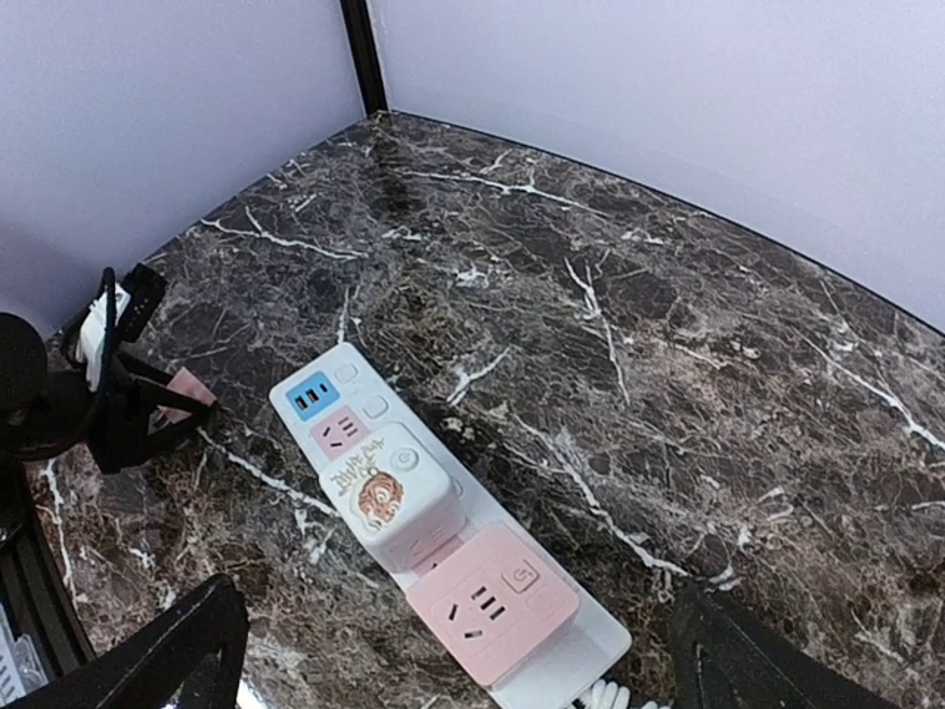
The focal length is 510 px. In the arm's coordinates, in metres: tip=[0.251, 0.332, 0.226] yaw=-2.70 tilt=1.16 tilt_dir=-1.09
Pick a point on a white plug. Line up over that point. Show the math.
White plug: pixel (394, 495)
Going straight down, the gripper lands at: (490, 667)
Error right in the picture ~ -0.045 m
Error up in the picture ~ 0.085 m
Picture right, in the arm's axes = (cos(yaw), sin(yaw)) = (cos(-2.70), sin(-2.70)) = (-0.904, -0.427)
Picture up, in the arm's axes = (-sin(yaw), cos(yaw)) = (0.427, -0.904)
Move = error right * picture right + error up * picture up = -0.045 * (-0.904, -0.427) + 0.085 * (0.427, -0.904) = (0.077, -0.058) m
New position = tip + move = (0.251, 0.332) + (0.077, -0.058) = (0.328, 0.274) m
Length of the move = sqrt(0.077**2 + (-0.058)**2) = 0.096 m
Lined up to begin with (within 0.02 m)? 0.096 >= 0.02, so no
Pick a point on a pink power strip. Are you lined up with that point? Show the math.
Pink power strip: pixel (493, 601)
Going straight down, the gripper lands at: (490, 667)
Error right in the picture ~ 0.002 m
Error up in the picture ~ 0.030 m
Picture right, in the arm's axes = (cos(yaw), sin(yaw)) = (cos(-2.70), sin(-2.70)) = (-0.904, -0.427)
Picture up, in the arm's axes = (-sin(yaw), cos(yaw)) = (0.427, -0.904)
Move = error right * picture right + error up * picture up = 0.002 * (-0.904, -0.427) + 0.030 * (0.427, -0.904) = (0.011, -0.028) m
New position = tip + move = (0.251, 0.332) + (0.011, -0.028) = (0.262, 0.304) m
Length of the move = sqrt(0.011**2 + (-0.028)**2) = 0.030 m
Lined up (within 0.02 m)? 0.030 >= 0.02, so no
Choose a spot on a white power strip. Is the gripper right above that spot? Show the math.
White power strip: pixel (340, 383)
Going straight down, the gripper lands at: (490, 667)
Error right in the picture ~ -0.107 m
Error up in the picture ~ 0.204 m
Picture right, in the arm's axes = (cos(yaw), sin(yaw)) = (cos(-2.70), sin(-2.70)) = (-0.904, -0.427)
Picture up, in the arm's axes = (-sin(yaw), cos(yaw)) = (0.427, -0.904)
Move = error right * picture right + error up * picture up = -0.107 * (-0.904, -0.427) + 0.204 * (0.427, -0.904) = (0.184, -0.139) m
New position = tip + move = (0.251, 0.332) + (0.184, -0.139) = (0.435, 0.193) m
Length of the move = sqrt(0.184**2 + (-0.139)**2) = 0.231 m
Lined up (within 0.02 m)? 0.231 >= 0.02, so no
